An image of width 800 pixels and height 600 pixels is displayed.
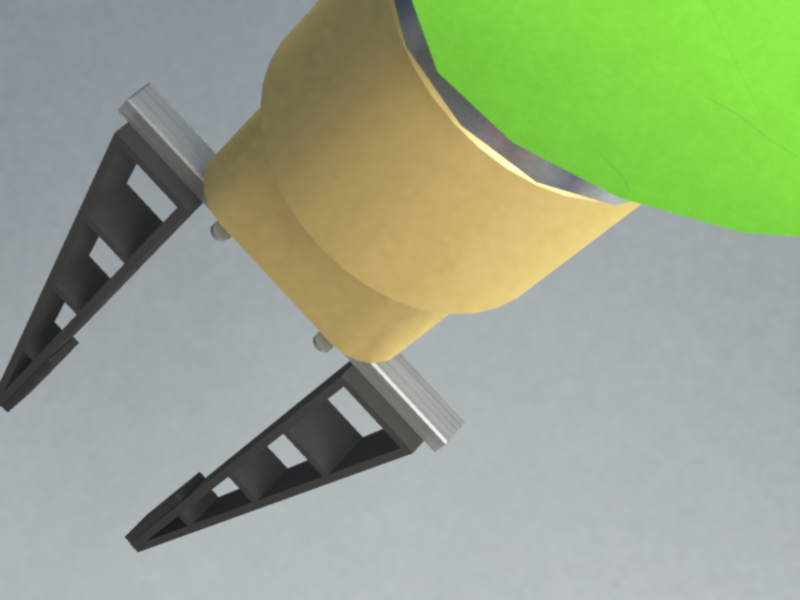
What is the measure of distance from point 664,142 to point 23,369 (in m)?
0.265

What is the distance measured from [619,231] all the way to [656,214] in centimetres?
1.5

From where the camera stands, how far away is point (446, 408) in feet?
1.555

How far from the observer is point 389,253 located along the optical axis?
15.69 inches

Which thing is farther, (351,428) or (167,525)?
(167,525)

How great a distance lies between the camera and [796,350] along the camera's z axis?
2.356 ft

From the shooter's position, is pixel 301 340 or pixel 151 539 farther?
pixel 301 340

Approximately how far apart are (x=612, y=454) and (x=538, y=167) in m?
0.351

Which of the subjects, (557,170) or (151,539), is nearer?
(557,170)

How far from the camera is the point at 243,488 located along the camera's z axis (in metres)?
0.518

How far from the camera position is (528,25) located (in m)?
0.320

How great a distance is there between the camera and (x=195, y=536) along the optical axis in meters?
0.693

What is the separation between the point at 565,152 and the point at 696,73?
0.042 m

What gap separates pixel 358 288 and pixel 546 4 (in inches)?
5.53

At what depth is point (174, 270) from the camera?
2.397ft

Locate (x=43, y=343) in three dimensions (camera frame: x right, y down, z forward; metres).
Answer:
(-0.094, 0.012, 0.542)

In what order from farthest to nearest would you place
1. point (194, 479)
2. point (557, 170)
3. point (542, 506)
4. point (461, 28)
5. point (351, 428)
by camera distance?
1. point (542, 506)
2. point (194, 479)
3. point (351, 428)
4. point (557, 170)
5. point (461, 28)

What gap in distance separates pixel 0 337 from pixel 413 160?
373 millimetres

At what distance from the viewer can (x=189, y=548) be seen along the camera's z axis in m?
0.691

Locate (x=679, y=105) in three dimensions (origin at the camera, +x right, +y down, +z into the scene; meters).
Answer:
(0.045, -0.031, 0.328)

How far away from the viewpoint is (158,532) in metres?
0.559

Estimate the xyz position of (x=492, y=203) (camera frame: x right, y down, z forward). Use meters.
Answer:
(0.017, -0.018, 0.379)

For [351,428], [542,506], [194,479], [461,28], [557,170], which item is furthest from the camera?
[542,506]
